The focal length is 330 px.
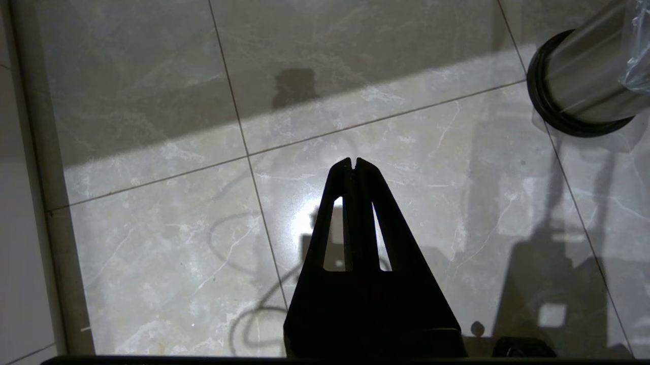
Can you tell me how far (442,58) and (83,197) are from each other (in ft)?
2.661

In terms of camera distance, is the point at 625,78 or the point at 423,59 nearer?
the point at 625,78

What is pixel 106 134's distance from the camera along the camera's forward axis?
69.2 cm

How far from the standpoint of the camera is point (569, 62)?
0.607 metres

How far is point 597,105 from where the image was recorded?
594 mm

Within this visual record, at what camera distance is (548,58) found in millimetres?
670

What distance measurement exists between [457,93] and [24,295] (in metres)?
0.859

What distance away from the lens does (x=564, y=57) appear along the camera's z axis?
2.035ft

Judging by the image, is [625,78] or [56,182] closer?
[625,78]

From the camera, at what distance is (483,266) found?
651 mm

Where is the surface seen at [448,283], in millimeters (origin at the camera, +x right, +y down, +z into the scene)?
(242, 183, 648)

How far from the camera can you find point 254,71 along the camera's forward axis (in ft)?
2.334

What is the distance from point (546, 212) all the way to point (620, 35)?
0.326 meters

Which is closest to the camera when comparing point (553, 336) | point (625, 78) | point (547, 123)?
point (625, 78)

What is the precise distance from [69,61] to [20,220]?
0.376 metres

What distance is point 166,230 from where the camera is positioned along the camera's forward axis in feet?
2.179

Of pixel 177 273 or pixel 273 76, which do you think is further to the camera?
pixel 273 76

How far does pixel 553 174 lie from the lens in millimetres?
674

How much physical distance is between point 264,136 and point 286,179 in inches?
4.05

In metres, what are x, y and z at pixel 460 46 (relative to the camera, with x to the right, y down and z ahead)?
(0.295, -0.313, 0.716)

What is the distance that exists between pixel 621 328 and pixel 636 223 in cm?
20.8

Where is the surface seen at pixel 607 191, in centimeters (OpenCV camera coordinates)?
(57.5, 0.3, 66.7)

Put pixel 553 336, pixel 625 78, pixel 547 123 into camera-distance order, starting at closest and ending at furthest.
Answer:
pixel 625 78 < pixel 553 336 < pixel 547 123
